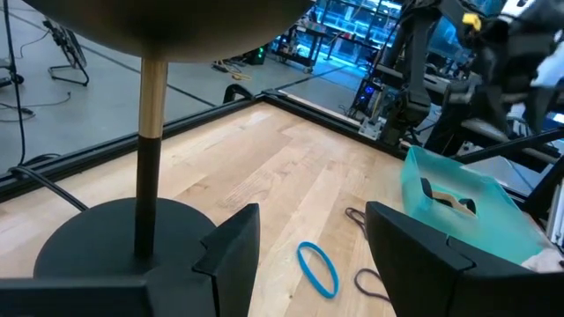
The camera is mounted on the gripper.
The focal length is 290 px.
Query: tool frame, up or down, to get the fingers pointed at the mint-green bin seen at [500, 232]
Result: down
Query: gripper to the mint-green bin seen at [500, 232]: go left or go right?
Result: right
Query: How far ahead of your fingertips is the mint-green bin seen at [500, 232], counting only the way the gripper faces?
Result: 10.0 inches
